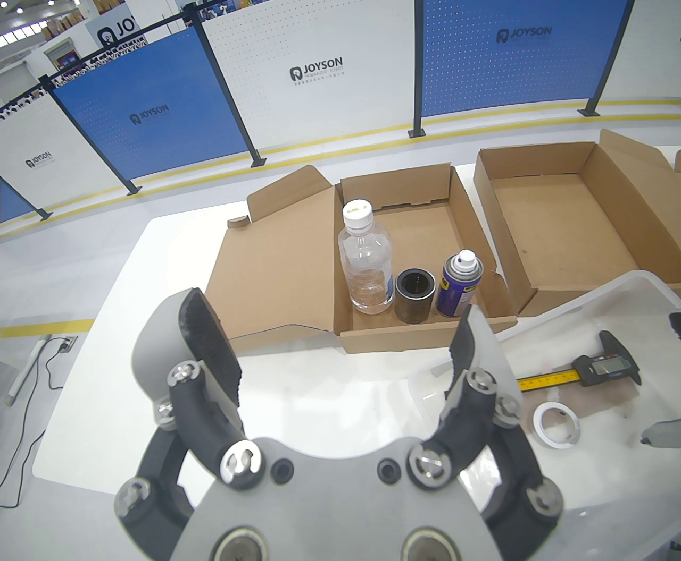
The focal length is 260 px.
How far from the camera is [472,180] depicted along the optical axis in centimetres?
51.6

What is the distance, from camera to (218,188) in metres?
2.293

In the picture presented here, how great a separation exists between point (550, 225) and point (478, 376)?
0.485m

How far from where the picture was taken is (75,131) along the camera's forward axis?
2175mm

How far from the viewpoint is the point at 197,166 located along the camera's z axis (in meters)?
2.536

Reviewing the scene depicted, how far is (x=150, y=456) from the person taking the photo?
73 mm

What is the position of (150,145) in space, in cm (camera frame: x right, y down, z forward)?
(-177.3, -139.8, 232.2)

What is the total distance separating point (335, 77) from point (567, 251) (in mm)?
2217

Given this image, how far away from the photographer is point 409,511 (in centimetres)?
5.3

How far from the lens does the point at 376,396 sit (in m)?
0.329

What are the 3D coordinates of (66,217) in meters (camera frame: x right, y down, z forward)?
(-3.075, -0.858, 2.697)

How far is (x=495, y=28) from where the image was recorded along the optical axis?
1577 millimetres

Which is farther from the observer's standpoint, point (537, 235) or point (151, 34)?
point (151, 34)

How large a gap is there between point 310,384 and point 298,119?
2438 mm

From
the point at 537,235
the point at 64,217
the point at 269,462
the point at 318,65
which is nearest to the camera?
the point at 269,462

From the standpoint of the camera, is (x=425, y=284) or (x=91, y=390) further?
(x=91, y=390)

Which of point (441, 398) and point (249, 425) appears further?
point (249, 425)

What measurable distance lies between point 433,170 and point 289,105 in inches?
84.88

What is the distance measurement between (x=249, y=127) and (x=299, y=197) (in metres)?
2.224

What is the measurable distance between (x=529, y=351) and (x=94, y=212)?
147.86 inches

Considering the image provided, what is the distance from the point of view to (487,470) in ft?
0.867

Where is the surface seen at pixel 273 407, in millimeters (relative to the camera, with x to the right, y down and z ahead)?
(-85, 159, 345)

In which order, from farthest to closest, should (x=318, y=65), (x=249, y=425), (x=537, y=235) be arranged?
(x=318, y=65), (x=537, y=235), (x=249, y=425)
